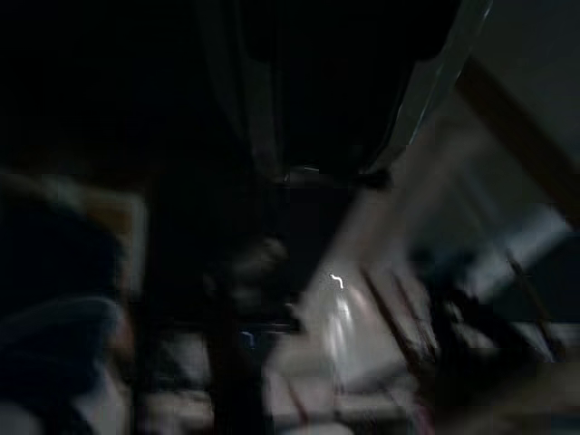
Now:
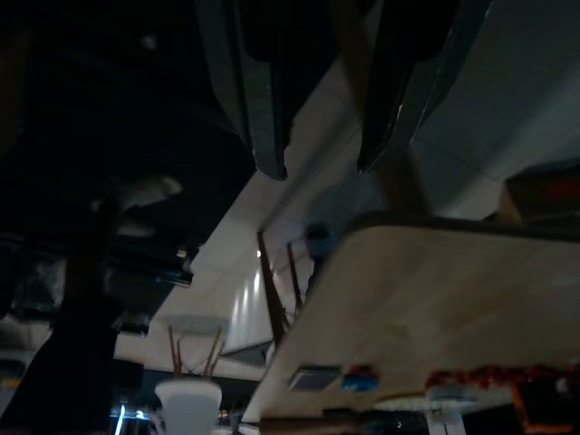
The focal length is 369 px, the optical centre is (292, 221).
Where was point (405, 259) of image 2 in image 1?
out of view
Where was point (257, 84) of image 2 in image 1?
on the gripper
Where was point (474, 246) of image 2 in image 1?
out of view
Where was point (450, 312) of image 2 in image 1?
out of view
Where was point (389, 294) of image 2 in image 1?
out of view
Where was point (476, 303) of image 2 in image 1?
out of view
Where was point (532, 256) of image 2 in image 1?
out of view
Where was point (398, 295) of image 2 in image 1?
out of view
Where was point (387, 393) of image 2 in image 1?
out of view
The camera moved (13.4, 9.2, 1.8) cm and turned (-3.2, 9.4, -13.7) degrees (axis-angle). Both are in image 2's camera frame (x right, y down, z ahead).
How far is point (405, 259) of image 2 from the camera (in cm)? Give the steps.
Match in image 1: out of view, so can't triangulate
Depth by eye ≈ 30.0 cm
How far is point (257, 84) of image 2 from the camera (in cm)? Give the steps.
Match in image 1: it moves with the camera, so can't triangulate
Depth by eye ≈ 7.0 cm
